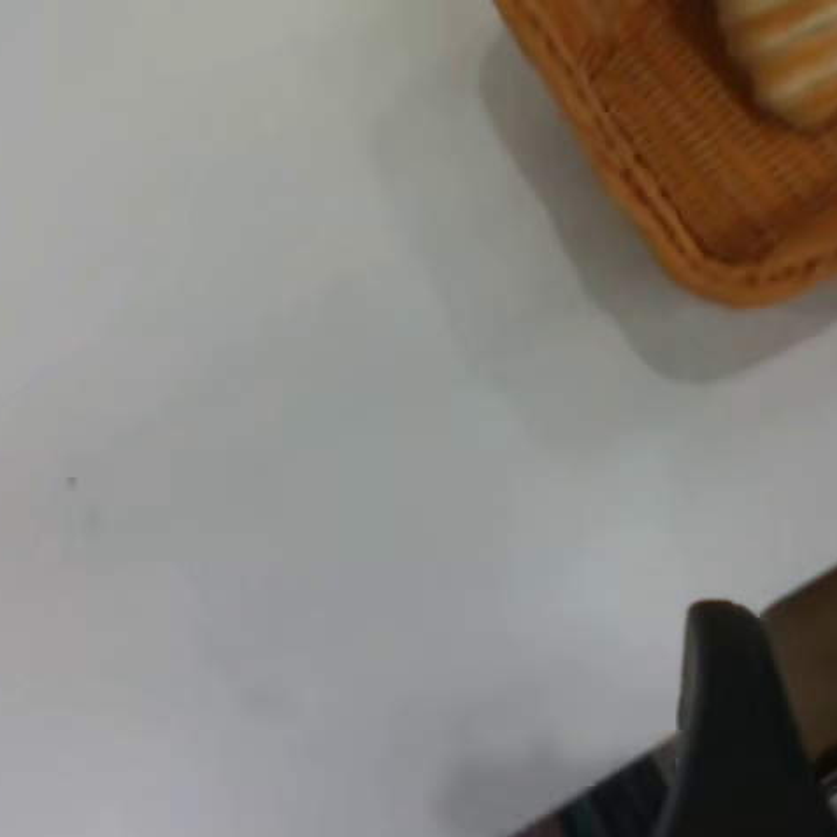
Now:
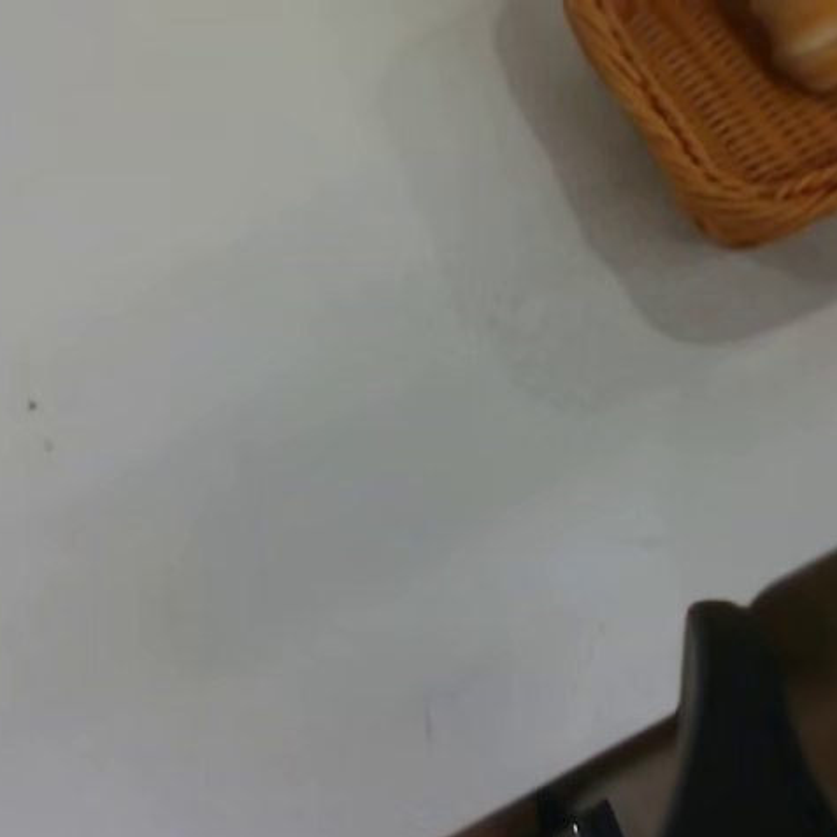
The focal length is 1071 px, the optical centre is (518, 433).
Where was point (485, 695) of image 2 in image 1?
[516, 759]
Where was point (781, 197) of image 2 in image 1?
[765, 280]
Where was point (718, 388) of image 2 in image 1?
[715, 444]
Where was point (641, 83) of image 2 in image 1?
[624, 172]
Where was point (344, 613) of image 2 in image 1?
[383, 689]
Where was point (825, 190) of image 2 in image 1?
[808, 264]
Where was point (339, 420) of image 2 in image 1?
[361, 501]
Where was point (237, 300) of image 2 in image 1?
[253, 386]
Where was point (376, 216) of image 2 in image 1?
[377, 288]
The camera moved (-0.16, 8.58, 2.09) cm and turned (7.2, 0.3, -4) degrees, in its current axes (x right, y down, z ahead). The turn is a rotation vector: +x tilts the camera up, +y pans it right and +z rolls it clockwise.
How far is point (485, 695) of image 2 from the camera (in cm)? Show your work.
Same point in image 1: (516, 759)
Lens distortion: small
With the camera's turn undone = (516, 759) rotated by (-7.2, -0.3, 4) degrees = (481, 911)
Parallax in y = 911 - 695 = 216 px
Pixels from centre = 911 - 433 = 478 px
Depth = (focal length × move down - pixels from centre × move ahead) / parallax = (1071 × 8.58 - 478 × 2.09) / 216 = (9189.18 - 999.02) / 216 = 8190.16 / 216 = 37.9 cm
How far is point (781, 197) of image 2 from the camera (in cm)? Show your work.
Same point in image 1: (765, 280)
Lens distortion: small
With the camera's turn undone = (765, 280) rotated by (-7.2, -0.3, 4) degrees = (762, 433)
Parallax in y = 433 - 197 = 236 px
Pixels from centre = 433 - 433 = 0 px
Depth = (focal length × move down - pixels from centre × move ahead) / parallax = (1071 × 8.58 - 0 × 2.09) / 236 = (9189.18 - 0) / 236 = 9189.18 / 236 = 38.9 cm
